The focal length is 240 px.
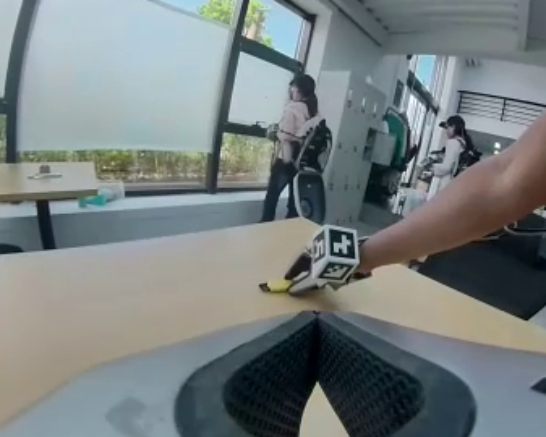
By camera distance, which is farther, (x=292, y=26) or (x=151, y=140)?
(x=292, y=26)

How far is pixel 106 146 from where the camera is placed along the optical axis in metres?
1.879

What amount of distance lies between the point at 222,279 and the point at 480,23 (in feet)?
11.068

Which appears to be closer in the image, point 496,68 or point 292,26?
point 292,26

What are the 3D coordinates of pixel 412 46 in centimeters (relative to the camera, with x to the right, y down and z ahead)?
(180.5, -232.5, 251.3)

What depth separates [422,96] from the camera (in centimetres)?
369.7

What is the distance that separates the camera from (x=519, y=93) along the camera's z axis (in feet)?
9.410

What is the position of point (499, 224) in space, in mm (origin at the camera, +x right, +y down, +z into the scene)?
(364, 17, 302)

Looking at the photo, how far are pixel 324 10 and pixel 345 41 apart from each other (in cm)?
50.6

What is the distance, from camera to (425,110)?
153.61 inches

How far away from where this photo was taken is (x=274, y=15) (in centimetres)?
228.9

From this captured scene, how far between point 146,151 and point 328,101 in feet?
6.262

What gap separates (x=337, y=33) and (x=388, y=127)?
150.8 centimetres

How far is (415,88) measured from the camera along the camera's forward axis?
141.35 inches

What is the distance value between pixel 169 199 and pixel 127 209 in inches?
17.14

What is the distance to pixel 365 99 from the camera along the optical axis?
2620mm

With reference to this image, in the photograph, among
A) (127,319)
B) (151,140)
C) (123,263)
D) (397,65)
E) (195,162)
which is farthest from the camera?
(397,65)

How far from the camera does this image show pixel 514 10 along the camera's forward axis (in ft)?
3.799

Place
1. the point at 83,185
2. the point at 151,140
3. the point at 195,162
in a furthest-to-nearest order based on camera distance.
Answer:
the point at 195,162 → the point at 151,140 → the point at 83,185

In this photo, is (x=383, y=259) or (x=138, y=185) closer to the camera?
(x=383, y=259)

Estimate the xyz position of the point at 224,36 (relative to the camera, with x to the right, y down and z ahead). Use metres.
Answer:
(-0.547, -1.804, 2.119)

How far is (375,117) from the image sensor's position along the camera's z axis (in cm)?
287.5

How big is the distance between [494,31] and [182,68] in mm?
3396
